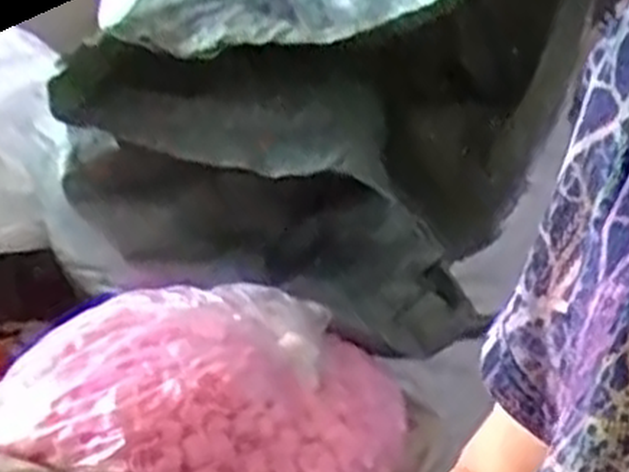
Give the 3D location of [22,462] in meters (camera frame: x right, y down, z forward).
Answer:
(-0.187, 0.145, 0.607)

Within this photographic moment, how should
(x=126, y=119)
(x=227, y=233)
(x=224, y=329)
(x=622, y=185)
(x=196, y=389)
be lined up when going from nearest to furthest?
(x=622, y=185) < (x=196, y=389) < (x=224, y=329) < (x=126, y=119) < (x=227, y=233)

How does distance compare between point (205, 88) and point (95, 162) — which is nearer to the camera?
point (205, 88)

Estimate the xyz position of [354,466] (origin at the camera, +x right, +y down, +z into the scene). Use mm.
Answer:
(27, 157, 629)

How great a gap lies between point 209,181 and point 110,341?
26.2cm

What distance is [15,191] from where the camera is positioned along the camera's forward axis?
1.214 meters

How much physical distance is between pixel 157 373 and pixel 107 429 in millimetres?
61

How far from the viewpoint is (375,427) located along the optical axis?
0.679m

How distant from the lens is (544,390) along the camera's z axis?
0.324 metres

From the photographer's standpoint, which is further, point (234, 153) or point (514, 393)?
point (234, 153)

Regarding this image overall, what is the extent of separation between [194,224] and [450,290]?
9.88 inches

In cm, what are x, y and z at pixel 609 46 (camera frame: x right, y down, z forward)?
(9.3, -5.9, 28.8)

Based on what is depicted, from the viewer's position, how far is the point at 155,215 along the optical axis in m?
0.862

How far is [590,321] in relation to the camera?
0.257 meters

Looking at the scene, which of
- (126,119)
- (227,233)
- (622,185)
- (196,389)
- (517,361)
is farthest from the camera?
(227,233)

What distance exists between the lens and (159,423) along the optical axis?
1.877 feet

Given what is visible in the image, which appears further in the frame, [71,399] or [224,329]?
[224,329]

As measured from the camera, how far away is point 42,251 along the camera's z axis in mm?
1137

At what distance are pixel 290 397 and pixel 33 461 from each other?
0.558 ft

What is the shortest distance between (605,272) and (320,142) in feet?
1.638

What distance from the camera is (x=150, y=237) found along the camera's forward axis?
0.852 metres

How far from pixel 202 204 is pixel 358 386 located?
0.909ft

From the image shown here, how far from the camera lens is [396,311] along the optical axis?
2.706ft
